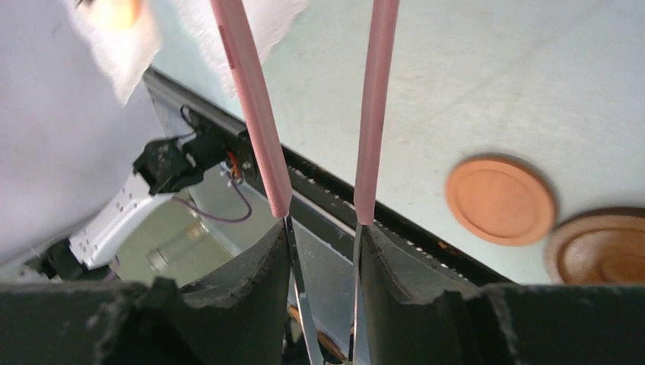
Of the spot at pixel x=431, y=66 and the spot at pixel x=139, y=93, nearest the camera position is the spot at pixel x=431, y=66.
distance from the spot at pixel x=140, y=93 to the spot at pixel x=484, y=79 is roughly 79.3 cm
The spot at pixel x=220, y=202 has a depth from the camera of 85.0 cm.
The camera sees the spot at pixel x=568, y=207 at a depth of 24.7 cm.
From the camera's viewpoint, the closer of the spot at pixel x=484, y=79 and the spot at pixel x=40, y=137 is the spot at pixel x=484, y=79.
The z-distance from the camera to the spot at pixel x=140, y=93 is 78.1 cm.
